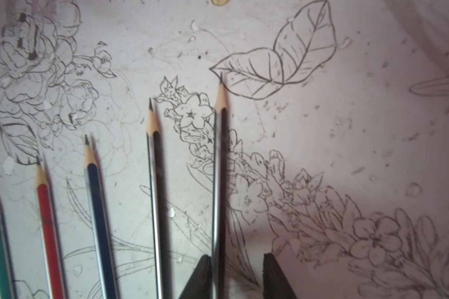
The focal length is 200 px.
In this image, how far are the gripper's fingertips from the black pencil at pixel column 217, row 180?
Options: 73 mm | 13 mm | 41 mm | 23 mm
41 mm
